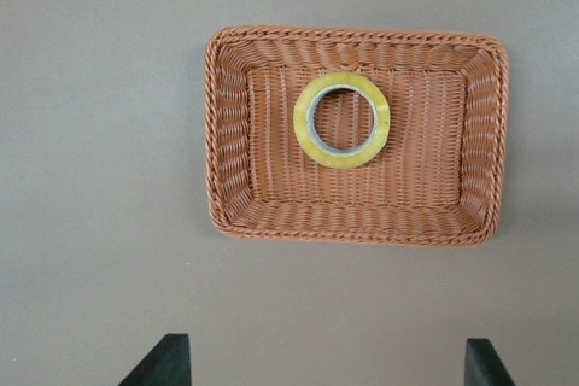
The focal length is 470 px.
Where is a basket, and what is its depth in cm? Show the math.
Position in the image: (230, 133)
Opposite edges: (207, 130), (505, 142)
Apparent size = √((505 − 207)² + (142 − 130)²) = 298 px
True size ≈ 34.4 cm
Distance = focal length × true size / apparent size = 470 × 34.4 / 298 = 54.3 cm
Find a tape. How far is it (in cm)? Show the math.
Position in the image: (341, 118)
Opposite edges: (293, 120), (389, 120)
Apparent size = 389 − 293 = 96 px
True size ≈ 11.0 cm
Distance = focal length × true size / apparent size = 470 × 11.0 / 96 = 53.9 cm
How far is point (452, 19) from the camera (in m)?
0.574
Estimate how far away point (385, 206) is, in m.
0.605
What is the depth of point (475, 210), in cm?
56.8
